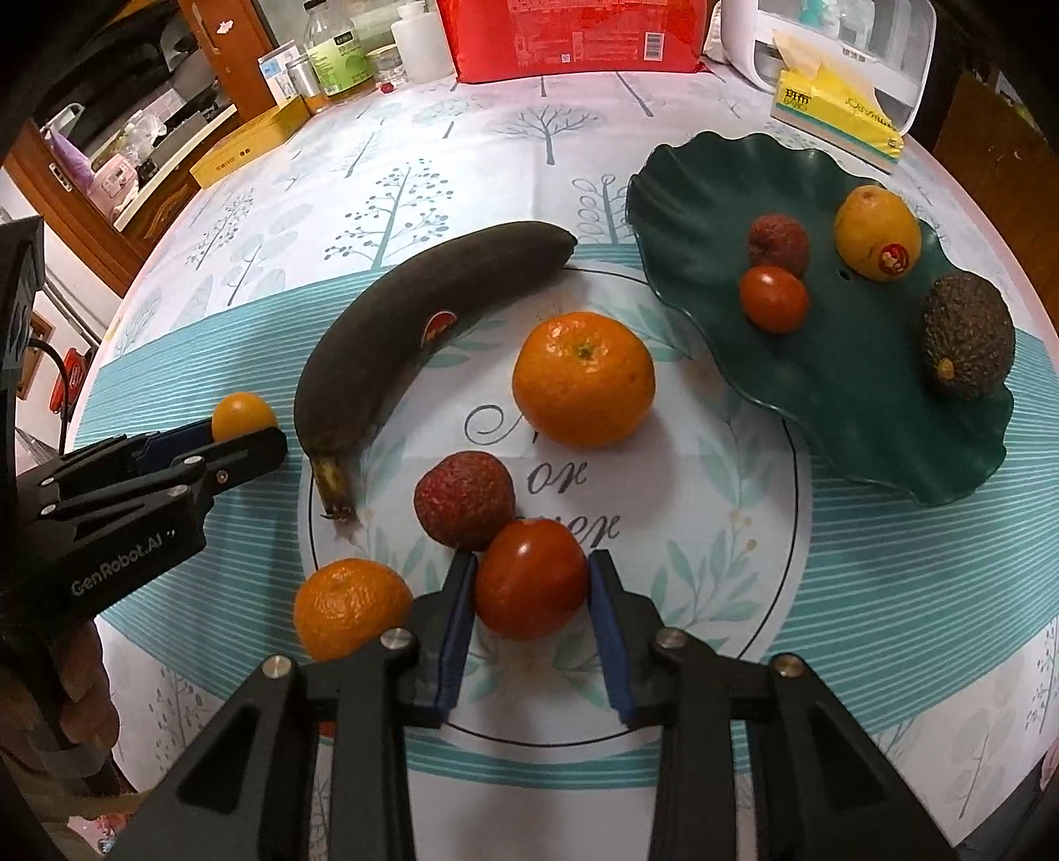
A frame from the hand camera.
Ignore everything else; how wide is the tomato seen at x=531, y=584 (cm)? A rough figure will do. 3 cm.
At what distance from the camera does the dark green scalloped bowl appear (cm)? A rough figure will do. 13 cm.
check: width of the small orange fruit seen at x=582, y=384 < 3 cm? Nope.
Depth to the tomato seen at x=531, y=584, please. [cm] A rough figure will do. 10 cm.
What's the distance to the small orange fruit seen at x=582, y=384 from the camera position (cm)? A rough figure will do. 12 cm.
